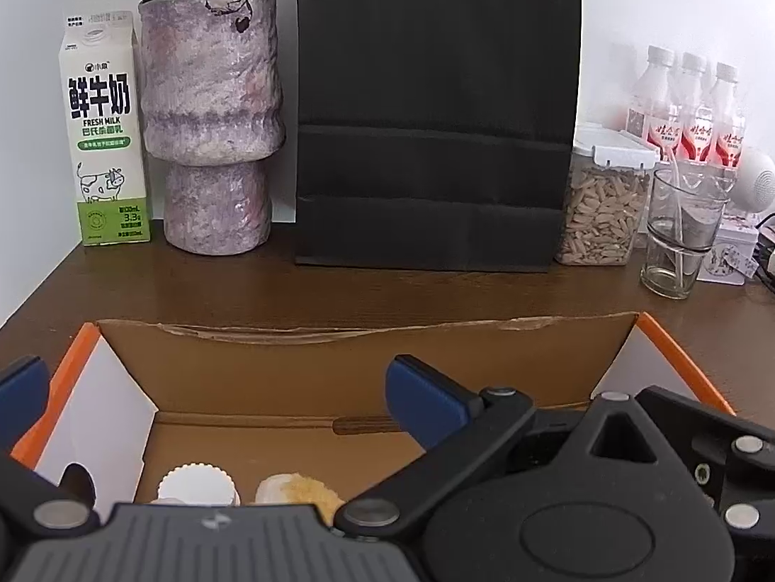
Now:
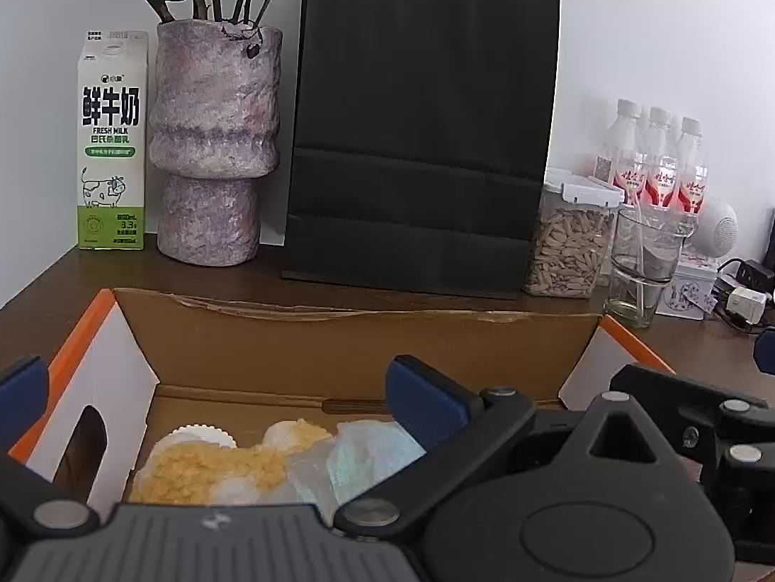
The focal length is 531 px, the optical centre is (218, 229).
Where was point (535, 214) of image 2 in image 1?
[565, 180]
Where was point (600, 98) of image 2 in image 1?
[629, 42]
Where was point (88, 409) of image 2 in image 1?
[76, 465]
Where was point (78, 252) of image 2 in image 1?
[83, 248]
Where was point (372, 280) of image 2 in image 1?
[393, 260]
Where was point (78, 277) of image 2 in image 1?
[83, 280]
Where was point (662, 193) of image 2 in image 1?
[699, 146]
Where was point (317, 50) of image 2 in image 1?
[314, 16]
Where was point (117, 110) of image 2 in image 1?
[106, 99]
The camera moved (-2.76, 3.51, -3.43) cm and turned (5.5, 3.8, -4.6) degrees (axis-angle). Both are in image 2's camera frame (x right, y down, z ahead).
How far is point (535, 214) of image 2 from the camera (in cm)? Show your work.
Match in image 1: (565, 180)
Lens distortion: too large to triangulate
Depth ~ 45.5 cm
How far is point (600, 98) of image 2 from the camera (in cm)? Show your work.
Match in image 1: (629, 42)
Lens distortion: too large to triangulate
Depth ~ 51.1 cm
